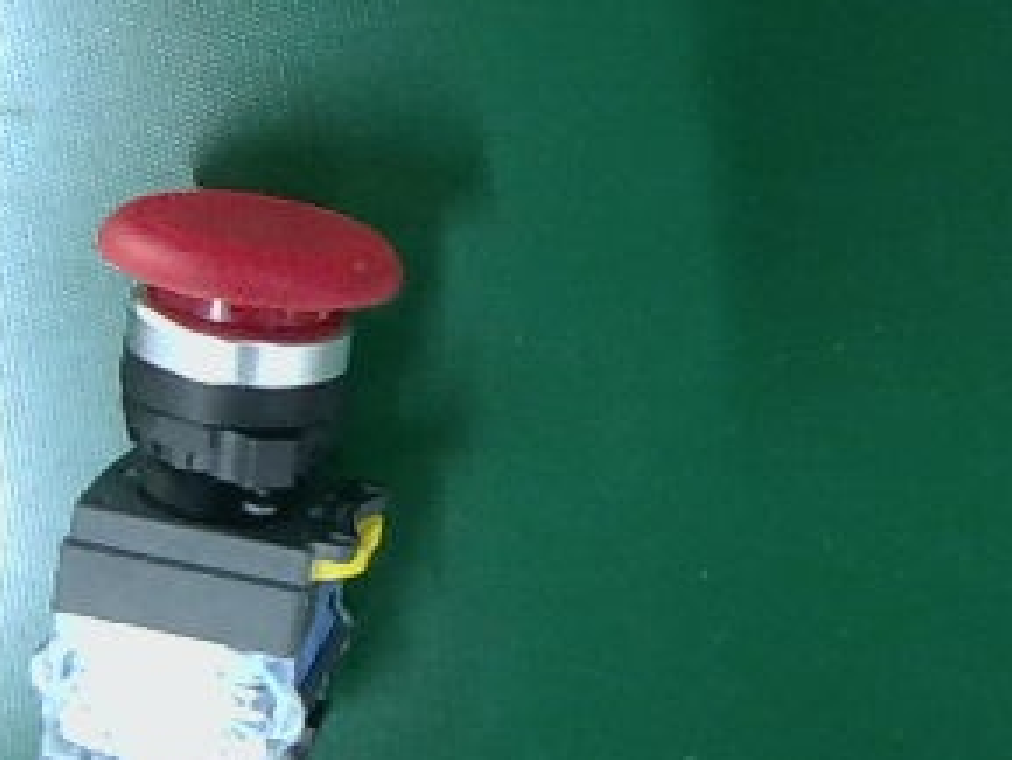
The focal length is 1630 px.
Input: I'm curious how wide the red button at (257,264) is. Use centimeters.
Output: 1.9
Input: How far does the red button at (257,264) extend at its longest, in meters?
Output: 0.037
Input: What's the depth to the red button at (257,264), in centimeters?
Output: 20.3
